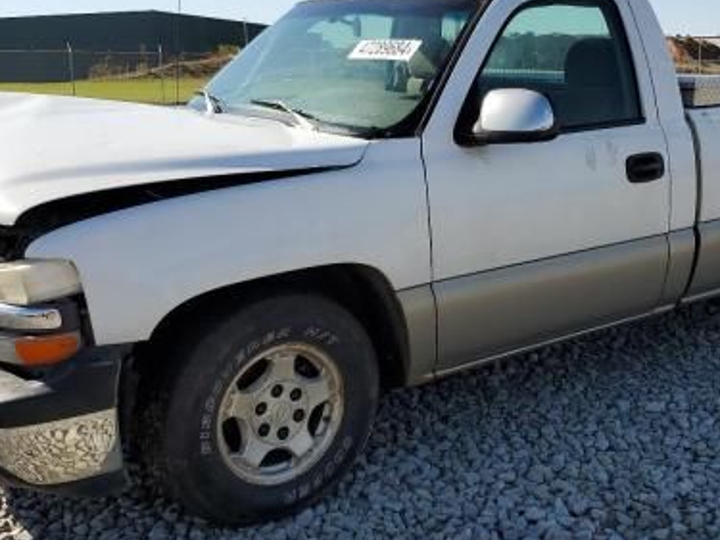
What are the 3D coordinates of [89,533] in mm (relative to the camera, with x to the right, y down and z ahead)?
(-947, 925, 3522)

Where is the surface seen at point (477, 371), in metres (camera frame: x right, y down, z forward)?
(0.60, 0.52, 4.89)

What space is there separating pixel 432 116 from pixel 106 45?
182 ft

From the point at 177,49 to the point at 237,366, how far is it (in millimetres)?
53271

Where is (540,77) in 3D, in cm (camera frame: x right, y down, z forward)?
(80, -85, 423)

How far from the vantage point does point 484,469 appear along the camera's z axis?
153 inches

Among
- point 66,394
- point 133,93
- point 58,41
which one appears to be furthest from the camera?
point 58,41

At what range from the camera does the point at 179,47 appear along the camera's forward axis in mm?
55099

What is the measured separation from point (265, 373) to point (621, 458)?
156 cm

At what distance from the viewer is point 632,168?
4111mm

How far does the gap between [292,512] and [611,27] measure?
2535 millimetres

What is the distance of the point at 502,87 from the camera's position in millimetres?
3906

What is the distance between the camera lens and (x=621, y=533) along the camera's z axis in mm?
3364

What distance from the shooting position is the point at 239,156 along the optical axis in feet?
10.7

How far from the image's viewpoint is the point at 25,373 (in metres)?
3.05

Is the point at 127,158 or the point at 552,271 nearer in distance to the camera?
the point at 127,158

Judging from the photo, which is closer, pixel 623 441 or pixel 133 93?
pixel 623 441

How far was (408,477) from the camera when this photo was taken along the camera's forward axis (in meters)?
3.84

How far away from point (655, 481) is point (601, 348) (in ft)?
5.00

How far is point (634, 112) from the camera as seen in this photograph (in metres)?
4.24

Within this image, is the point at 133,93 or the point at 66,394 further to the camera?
the point at 133,93

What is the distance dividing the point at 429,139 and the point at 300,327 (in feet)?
2.80

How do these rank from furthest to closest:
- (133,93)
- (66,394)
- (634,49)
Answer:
(133,93), (634,49), (66,394)
